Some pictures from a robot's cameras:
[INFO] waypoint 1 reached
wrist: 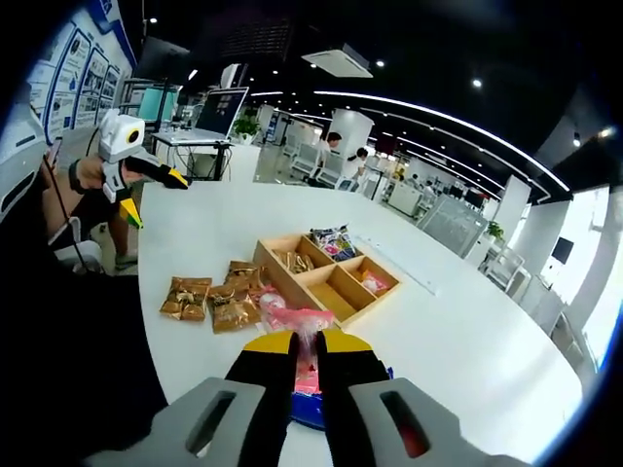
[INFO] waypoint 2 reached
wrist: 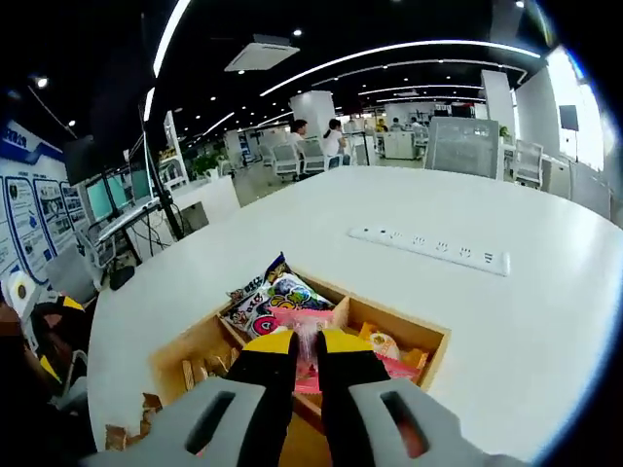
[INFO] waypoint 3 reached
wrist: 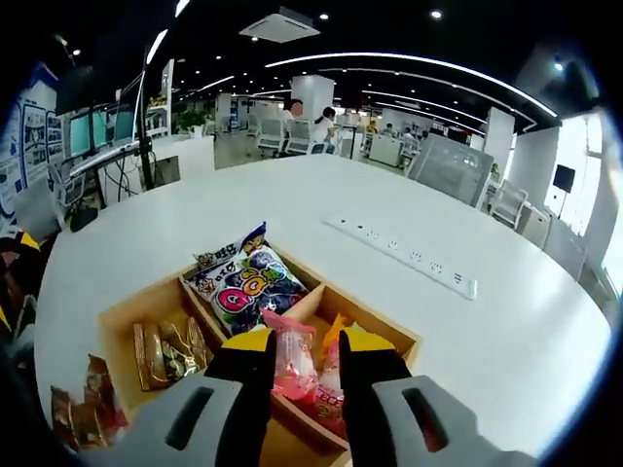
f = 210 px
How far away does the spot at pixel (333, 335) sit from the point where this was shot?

0.5 ft.

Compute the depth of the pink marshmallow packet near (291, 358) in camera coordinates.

0.4 ft.

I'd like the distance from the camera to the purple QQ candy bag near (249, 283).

0.5 ft.

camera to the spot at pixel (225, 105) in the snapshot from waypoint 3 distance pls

14.8 ft.

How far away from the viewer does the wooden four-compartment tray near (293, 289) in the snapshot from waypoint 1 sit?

0.9 ft.

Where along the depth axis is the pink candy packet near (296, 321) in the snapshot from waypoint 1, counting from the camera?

0.4 ft.

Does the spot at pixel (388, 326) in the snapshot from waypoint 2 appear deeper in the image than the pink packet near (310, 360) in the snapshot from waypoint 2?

Yep.

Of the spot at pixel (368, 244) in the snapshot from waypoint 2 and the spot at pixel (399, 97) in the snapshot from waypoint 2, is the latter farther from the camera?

Yep.

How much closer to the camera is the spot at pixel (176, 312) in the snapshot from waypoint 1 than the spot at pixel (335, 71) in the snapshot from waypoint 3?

12.8 ft.

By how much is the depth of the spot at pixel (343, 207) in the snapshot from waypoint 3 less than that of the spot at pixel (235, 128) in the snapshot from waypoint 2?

15.0 ft.

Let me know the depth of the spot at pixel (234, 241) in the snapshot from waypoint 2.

1.5 ft.

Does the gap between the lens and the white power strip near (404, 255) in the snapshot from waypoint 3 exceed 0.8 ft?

Yep.

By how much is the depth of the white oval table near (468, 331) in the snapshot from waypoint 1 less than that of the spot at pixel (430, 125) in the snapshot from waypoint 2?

1.8 ft.

